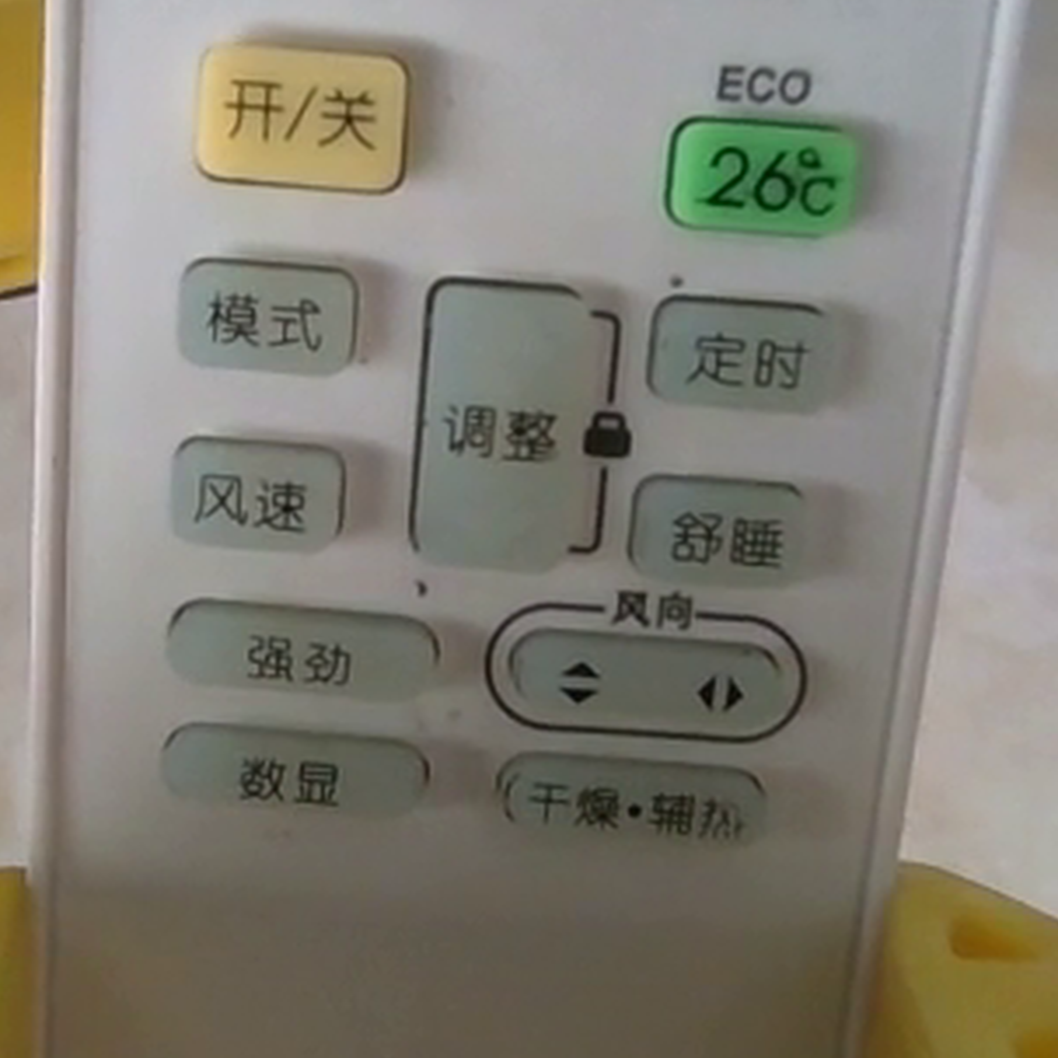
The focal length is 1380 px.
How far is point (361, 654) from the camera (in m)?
0.08
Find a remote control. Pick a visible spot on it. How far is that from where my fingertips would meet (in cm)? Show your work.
Where the fingertips would meet: pixel (418, 959), depth: about 9.3 cm
Remote control: pixel (518, 284), depth: about 7.7 cm
Forward = object depth - fingertip depth = 7.7 - 9.3 = -1.6 cm
Right of the fingertips: about 0.5 cm
Down from the fingertips: about -4.4 cm
Distance = sqrt(forward^2 + right^2 + down^2) = sqrt((-1.6)^2 + 0.5^2 + (-4.4)^2) = 4.7 cm
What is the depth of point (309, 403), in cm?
7.8
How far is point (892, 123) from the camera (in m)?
0.07
